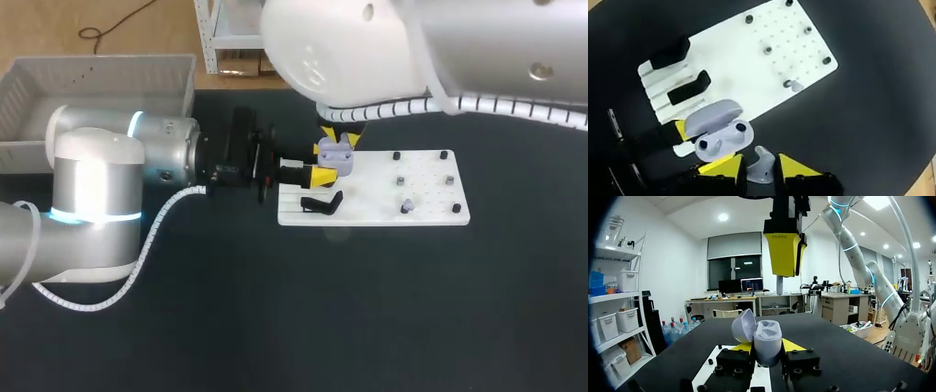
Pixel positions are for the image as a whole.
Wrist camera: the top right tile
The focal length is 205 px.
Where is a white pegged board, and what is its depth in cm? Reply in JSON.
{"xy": [762, 56], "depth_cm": 31.4}
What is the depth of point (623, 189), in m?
0.122
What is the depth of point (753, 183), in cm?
28.3
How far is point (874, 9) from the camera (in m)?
0.383
